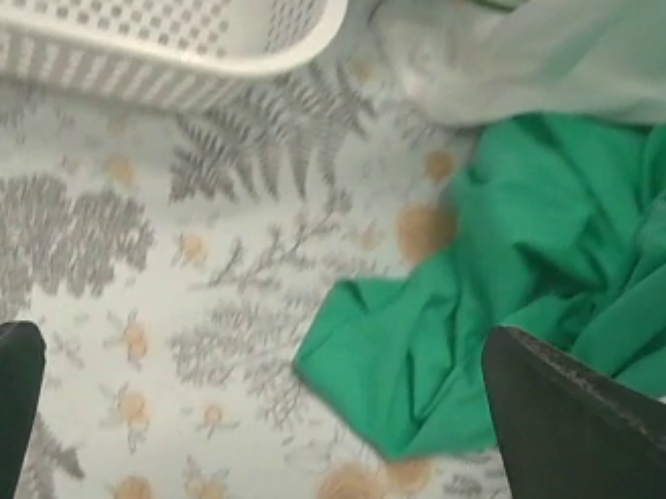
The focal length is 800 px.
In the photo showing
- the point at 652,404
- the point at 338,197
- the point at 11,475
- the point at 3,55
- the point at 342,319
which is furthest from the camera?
the point at 338,197

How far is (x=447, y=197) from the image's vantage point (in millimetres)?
523

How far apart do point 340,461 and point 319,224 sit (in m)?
0.137

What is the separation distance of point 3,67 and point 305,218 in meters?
0.186

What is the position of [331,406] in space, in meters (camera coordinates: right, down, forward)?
(-0.001, 0.086, 0.436)

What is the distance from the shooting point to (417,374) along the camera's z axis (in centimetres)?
45.5

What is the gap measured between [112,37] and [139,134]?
0.093 metres

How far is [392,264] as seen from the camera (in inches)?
19.14

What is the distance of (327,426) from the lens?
16.97 inches

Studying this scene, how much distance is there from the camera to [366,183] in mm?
499

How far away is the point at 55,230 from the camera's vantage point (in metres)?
0.403

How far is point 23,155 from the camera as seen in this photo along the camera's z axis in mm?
410

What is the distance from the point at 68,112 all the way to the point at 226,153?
3.64 inches

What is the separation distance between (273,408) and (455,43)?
302mm

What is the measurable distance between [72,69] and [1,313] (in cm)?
12.7

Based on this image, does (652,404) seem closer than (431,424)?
Yes

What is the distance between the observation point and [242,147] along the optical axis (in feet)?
1.542

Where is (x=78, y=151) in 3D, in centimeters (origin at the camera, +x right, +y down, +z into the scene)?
(-13.9, -5.4, 42.4)

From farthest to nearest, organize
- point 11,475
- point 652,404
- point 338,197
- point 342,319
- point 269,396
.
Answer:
point 338,197 → point 342,319 → point 269,396 → point 11,475 → point 652,404

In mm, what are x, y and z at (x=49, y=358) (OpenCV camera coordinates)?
(-139, 53, 380)

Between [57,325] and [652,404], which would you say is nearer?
[652,404]

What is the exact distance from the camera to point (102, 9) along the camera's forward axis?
45.5cm

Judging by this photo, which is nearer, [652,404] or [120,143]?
[652,404]
